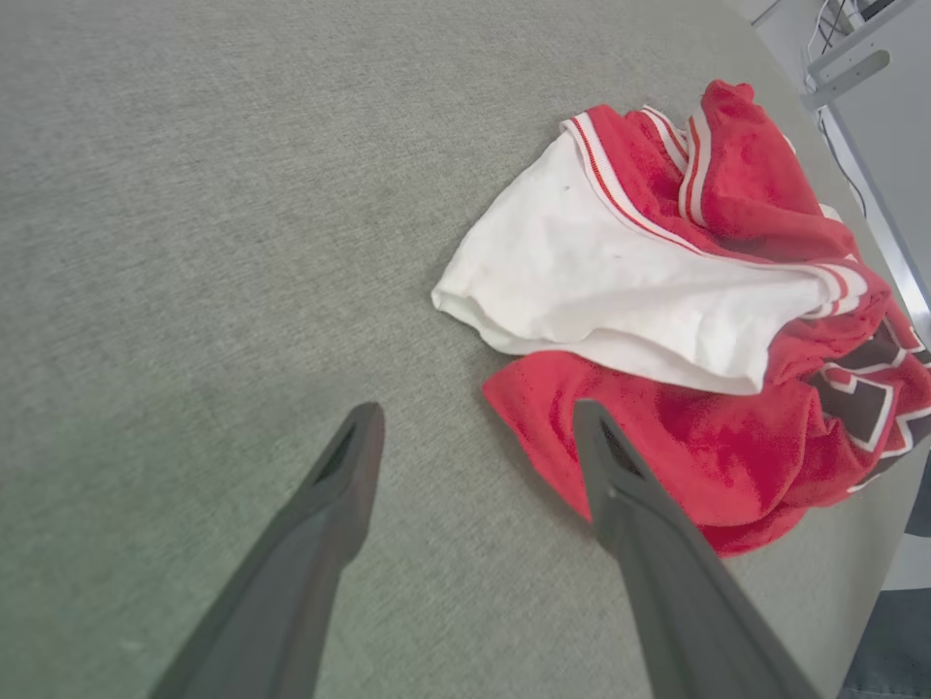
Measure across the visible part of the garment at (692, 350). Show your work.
True span ≈ 20.0 cm
Opposite edges: (551, 146), (804, 510)
Span in pixels = √((804 − 551)² + (510 − 146)²) = 443 px
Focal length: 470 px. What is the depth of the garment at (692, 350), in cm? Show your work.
Depth = focal length × true span ÷ span in pixels = 470 × 20.0 ÷ 443 = 21.2 cm
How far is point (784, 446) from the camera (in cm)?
18.5
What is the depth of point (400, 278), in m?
0.174
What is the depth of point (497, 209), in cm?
20.0
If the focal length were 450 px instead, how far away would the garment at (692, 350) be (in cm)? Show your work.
Depth = focal length × true span ÷ span in pixels = 450 × 20.0 ÷ 443 = 20.3 cm
